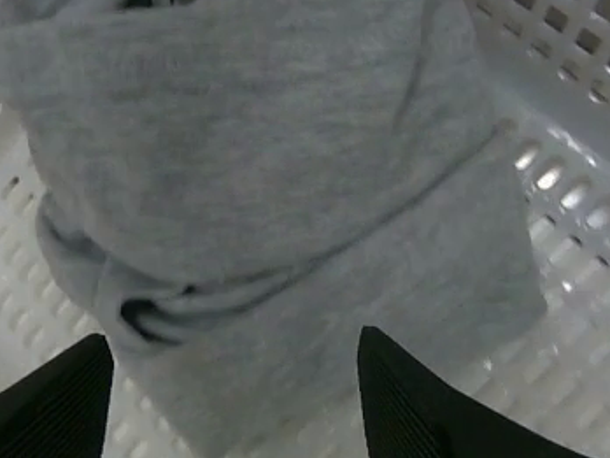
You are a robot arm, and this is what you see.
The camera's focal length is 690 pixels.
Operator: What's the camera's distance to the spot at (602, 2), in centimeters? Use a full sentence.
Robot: From the look of it, the spot at (602, 2) is 18.0 cm from the camera.
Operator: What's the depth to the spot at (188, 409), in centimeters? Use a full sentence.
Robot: The spot at (188, 409) sits 19.8 cm from the camera.
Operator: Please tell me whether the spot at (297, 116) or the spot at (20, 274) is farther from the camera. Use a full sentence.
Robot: When the spot at (297, 116) and the spot at (20, 274) are compared by camera distance, the farther is the spot at (20, 274).
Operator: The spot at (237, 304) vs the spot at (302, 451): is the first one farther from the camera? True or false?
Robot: false
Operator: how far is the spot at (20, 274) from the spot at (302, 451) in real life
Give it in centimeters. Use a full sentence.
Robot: A straight line from the spot at (302, 451) to the spot at (20, 274) would be 12.0 cm long.
